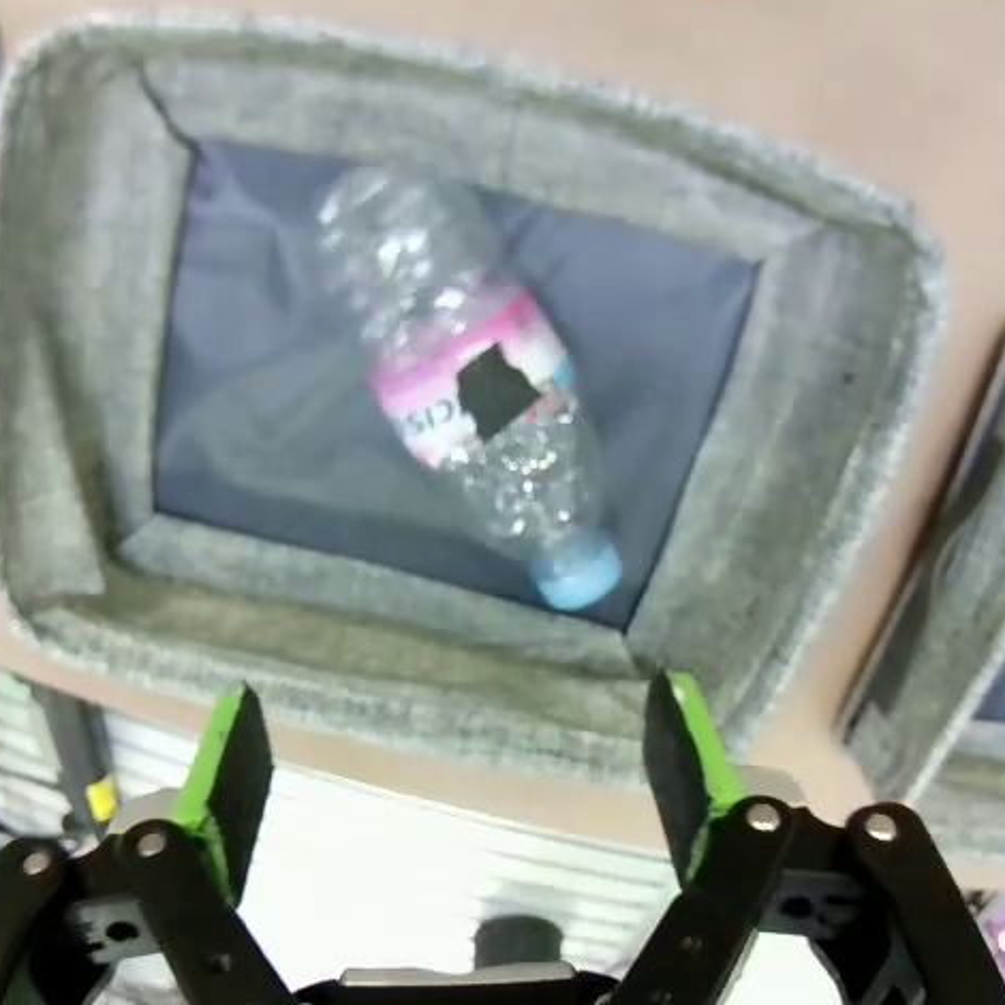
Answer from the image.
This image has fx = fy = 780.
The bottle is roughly 6.1cm across.
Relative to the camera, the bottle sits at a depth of 24.1cm.
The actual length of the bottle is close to 17.3cm.
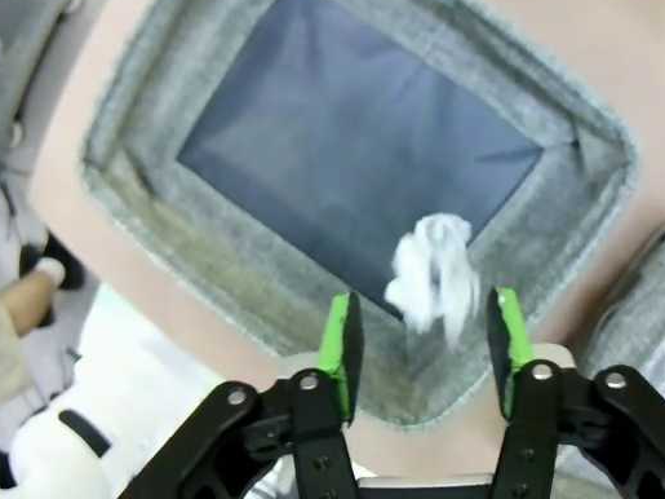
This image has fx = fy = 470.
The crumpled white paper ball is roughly 6.2cm across.
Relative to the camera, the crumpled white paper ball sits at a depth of 29.8cm.
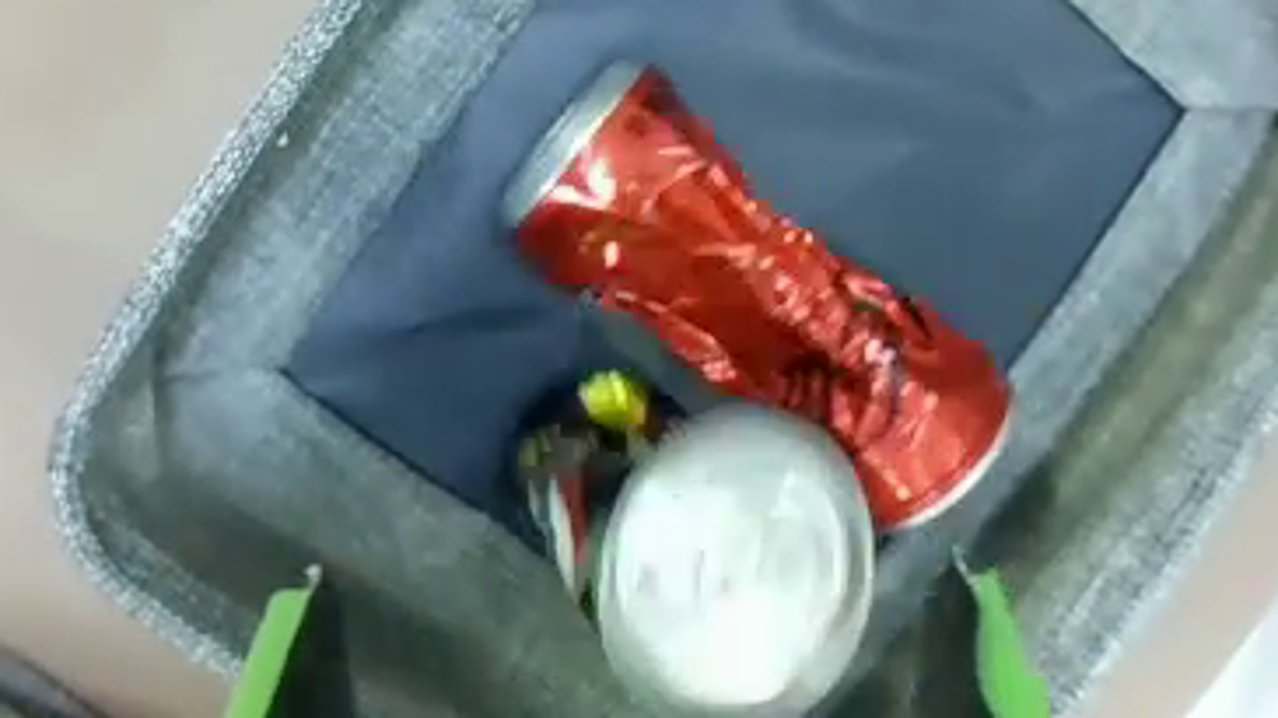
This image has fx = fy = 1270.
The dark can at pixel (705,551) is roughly 5.3cm across.
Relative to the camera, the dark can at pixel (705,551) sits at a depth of 21.6cm.
